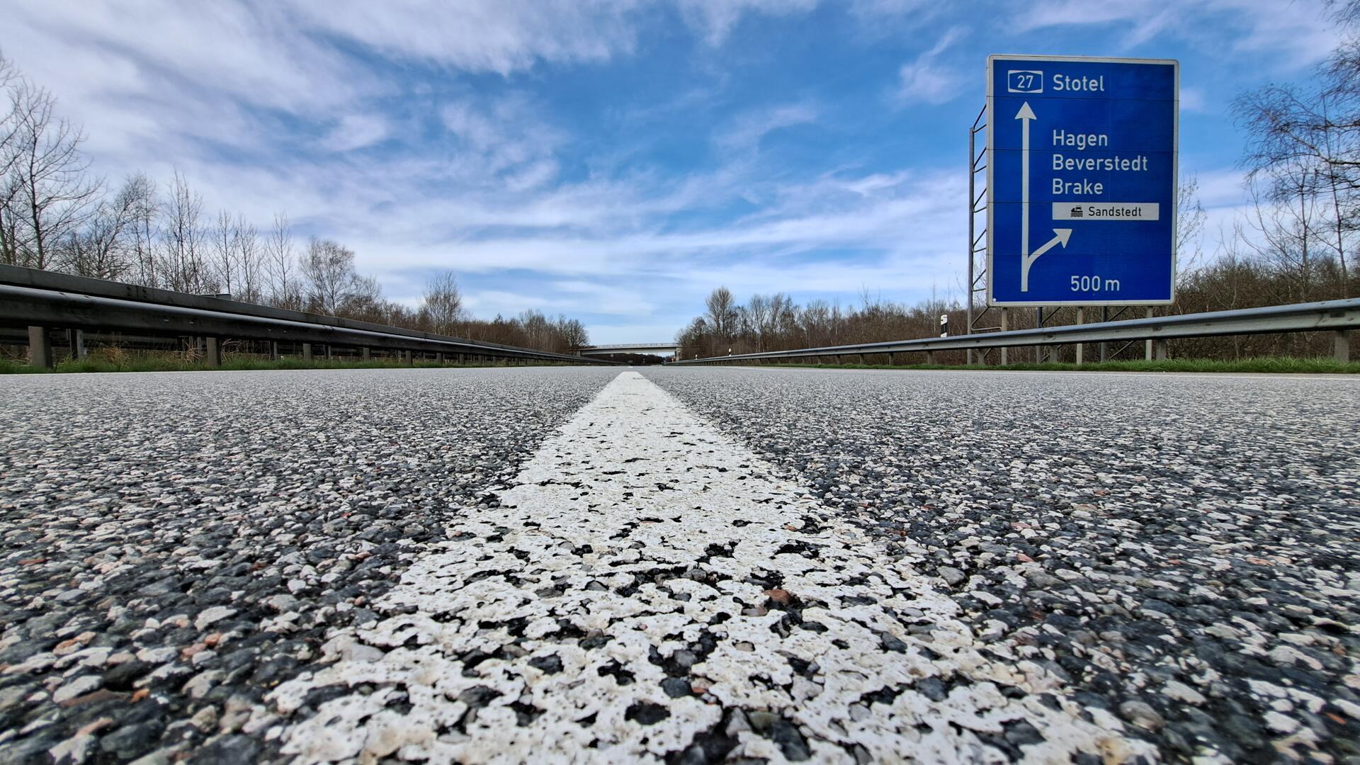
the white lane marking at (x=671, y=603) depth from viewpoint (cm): 12
